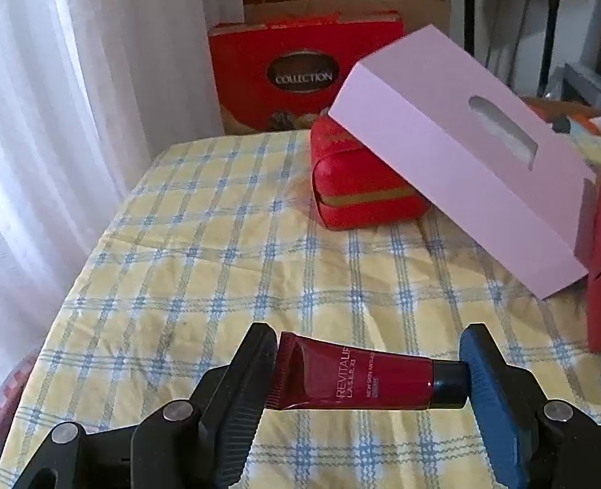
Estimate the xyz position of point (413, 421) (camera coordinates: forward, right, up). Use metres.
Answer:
(0.171, 0.050, -0.084)

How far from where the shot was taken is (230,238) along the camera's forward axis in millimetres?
296

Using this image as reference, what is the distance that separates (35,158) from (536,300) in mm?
467

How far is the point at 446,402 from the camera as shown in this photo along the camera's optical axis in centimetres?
10.4

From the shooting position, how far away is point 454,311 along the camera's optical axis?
215 mm

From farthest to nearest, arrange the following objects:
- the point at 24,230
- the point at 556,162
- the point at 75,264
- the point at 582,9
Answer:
1. the point at 582,9
2. the point at 75,264
3. the point at 24,230
4. the point at 556,162

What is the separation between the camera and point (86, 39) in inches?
12.71

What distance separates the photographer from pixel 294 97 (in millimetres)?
642

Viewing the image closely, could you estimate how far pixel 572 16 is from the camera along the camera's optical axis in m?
0.81

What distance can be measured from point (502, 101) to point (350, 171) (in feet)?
0.37

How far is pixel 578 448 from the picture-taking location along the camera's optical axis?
0.188 ft

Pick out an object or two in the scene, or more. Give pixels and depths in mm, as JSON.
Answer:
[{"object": "red tube", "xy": [363, 381], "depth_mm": 110}, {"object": "checked tablecloth", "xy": [213, 265], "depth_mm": 276}]

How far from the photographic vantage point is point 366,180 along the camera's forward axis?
0.25 metres

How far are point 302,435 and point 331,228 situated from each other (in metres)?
0.15

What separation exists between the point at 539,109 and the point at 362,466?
77.8 cm

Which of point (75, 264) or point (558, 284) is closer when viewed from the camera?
point (558, 284)

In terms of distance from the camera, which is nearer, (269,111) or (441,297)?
(441,297)

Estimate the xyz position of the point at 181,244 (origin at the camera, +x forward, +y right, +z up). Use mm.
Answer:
(299, -91, 0)
